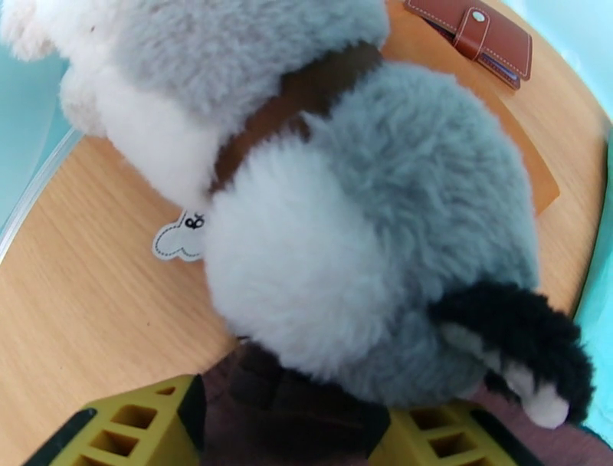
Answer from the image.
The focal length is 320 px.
Q: Out of the surface at (28,310) and the surface at (470,369), which is closer in?
A: the surface at (470,369)
Q: How far from the camera would you say the wooden table at (84,306) is? I need it in cm.
A: ~14.2 cm
Q: camera to the brown wallet at (475,30) distance pls
I need it in cm.
A: ~15.9 cm
